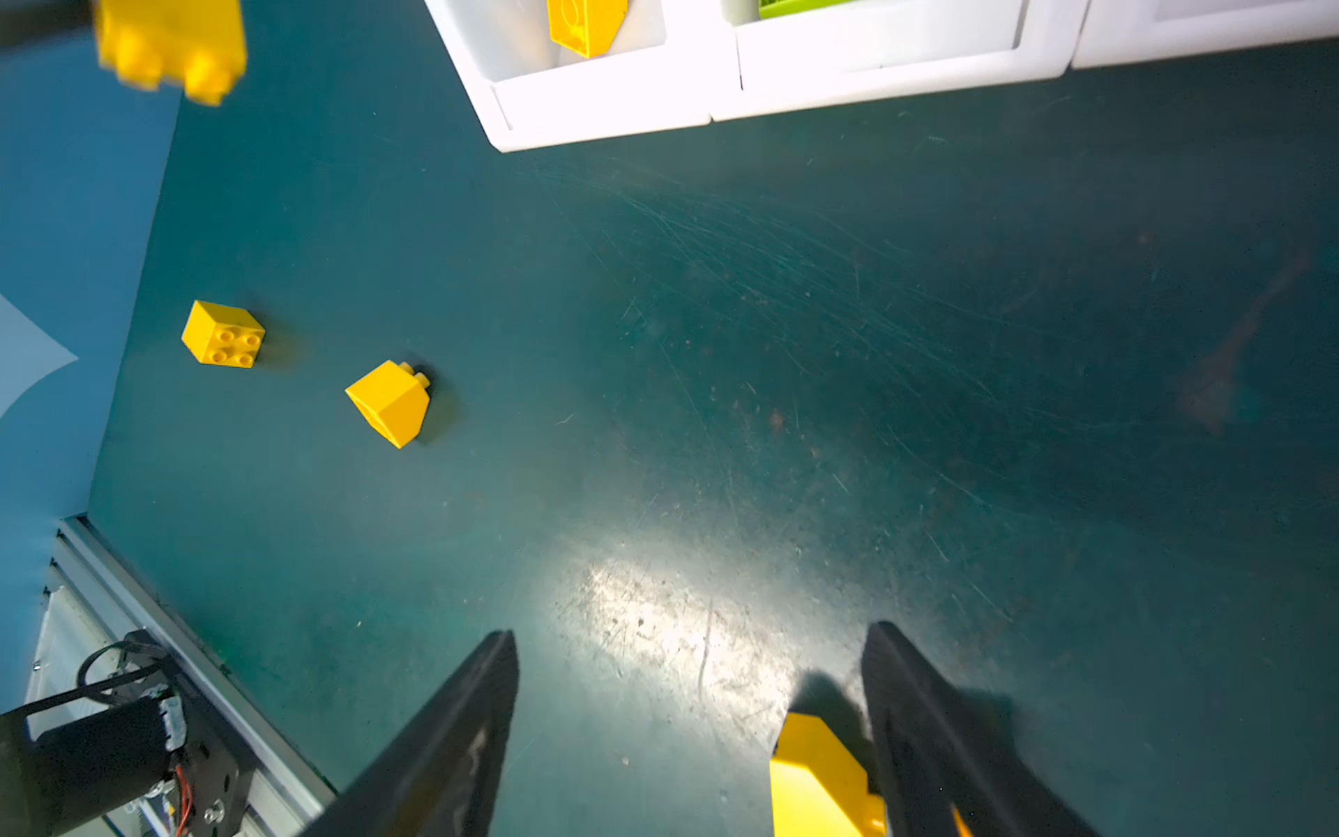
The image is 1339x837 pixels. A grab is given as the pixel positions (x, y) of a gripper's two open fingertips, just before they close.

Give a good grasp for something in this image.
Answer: [[379, 467], [422, 339]]

